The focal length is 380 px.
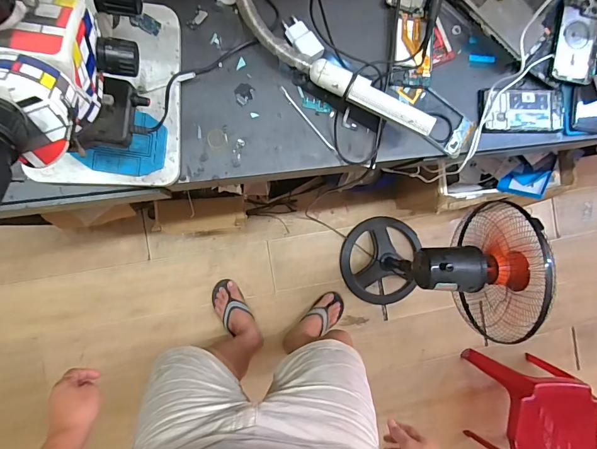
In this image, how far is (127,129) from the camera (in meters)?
0.420

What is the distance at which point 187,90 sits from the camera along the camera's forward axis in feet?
1.830

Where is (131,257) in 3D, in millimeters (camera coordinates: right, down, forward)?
(-566, 112, 1272)

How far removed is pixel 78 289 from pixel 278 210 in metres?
0.712

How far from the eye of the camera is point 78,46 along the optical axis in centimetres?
28.9

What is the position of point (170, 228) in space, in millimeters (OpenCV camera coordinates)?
(-362, 12, 1066)

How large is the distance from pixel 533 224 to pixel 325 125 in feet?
1.743

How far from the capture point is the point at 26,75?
0.246 metres

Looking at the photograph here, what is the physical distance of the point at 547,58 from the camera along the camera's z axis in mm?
647

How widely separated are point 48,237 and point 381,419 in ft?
4.287

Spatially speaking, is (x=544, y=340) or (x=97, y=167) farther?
(x=544, y=340)

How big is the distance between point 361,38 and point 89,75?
1.484 feet

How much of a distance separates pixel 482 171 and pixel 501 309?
55.4 centimetres

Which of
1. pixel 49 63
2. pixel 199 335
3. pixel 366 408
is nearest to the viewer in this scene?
pixel 49 63

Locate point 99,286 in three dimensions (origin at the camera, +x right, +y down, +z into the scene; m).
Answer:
(-0.660, 0.206, 1.248)

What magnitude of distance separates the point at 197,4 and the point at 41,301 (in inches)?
43.46

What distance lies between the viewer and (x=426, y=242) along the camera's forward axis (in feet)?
4.876

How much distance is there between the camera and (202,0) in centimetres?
56.0

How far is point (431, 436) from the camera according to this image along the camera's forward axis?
1.422 metres

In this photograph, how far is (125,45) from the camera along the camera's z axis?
1.088 feet

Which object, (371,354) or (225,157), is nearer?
(225,157)

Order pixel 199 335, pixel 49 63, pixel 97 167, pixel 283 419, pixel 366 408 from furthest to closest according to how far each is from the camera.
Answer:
pixel 199 335 > pixel 366 408 > pixel 283 419 > pixel 97 167 > pixel 49 63

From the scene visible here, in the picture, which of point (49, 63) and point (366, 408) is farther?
point (366, 408)
